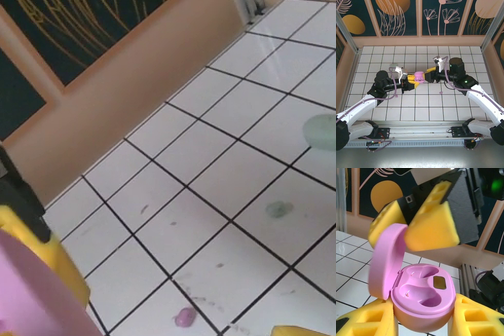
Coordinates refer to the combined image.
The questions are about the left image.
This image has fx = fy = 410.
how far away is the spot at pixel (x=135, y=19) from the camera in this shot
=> approx. 74.7 centimetres
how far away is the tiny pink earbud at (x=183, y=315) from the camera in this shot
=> approx. 42.5 centimetres
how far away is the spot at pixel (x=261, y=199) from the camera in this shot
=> approx. 49.5 centimetres
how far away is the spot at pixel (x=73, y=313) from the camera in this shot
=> approx. 9.2 centimetres
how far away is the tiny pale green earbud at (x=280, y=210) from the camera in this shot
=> approx. 47.3 centimetres
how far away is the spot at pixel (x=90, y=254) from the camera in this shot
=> approx. 56.8 centimetres
